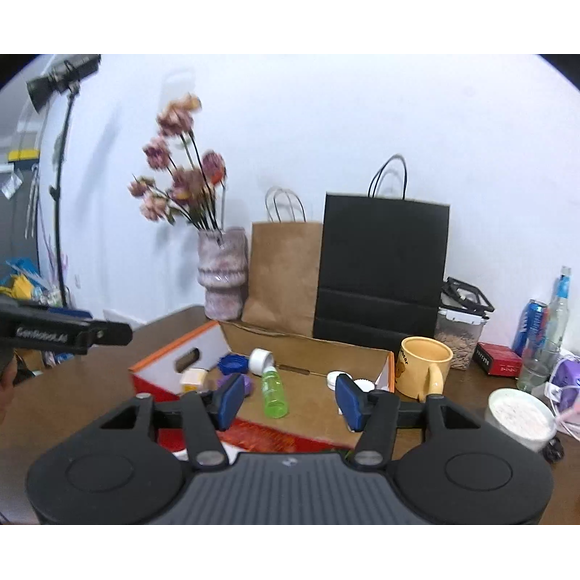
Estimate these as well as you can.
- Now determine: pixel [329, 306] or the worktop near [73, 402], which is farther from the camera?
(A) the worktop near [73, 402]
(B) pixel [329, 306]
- (B)
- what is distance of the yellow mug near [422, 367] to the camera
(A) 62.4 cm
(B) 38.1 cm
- (B)
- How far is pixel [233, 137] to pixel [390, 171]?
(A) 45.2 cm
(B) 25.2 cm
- (A)
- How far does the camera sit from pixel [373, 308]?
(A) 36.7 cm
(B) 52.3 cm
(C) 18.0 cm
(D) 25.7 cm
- (B)
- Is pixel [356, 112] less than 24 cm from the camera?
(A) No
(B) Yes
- (A)
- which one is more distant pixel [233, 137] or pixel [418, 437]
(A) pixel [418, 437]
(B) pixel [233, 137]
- (B)
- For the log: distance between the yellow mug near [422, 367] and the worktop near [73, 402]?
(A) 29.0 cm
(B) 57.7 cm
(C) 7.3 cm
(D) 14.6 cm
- (B)
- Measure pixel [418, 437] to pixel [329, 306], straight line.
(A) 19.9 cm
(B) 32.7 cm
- (B)
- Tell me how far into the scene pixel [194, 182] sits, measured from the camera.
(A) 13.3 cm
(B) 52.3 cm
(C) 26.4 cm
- (B)
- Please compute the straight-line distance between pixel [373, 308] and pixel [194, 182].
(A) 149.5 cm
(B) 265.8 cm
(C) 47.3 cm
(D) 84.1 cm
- (C)
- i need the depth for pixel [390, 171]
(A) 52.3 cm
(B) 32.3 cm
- (A)
